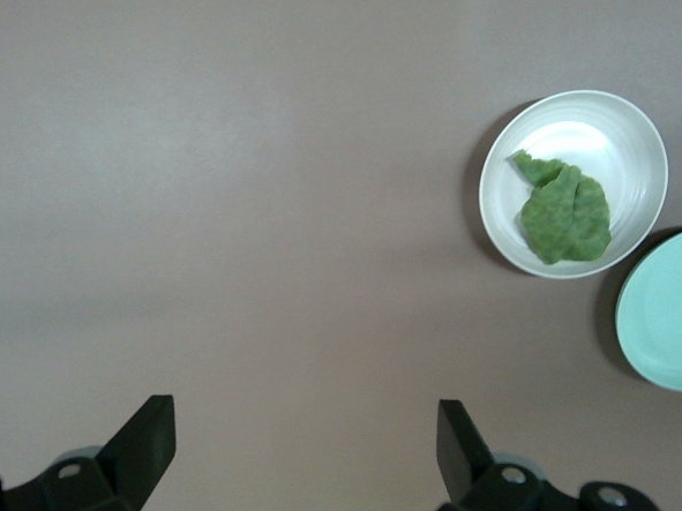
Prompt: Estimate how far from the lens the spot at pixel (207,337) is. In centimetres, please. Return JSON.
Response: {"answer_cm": 53.7}

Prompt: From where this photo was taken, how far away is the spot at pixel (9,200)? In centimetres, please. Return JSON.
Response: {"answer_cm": 49.7}

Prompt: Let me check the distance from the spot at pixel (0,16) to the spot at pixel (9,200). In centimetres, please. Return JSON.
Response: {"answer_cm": 19.1}

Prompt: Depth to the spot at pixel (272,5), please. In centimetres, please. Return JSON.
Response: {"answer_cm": 45.3}

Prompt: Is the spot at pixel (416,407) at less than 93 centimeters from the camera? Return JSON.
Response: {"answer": true}

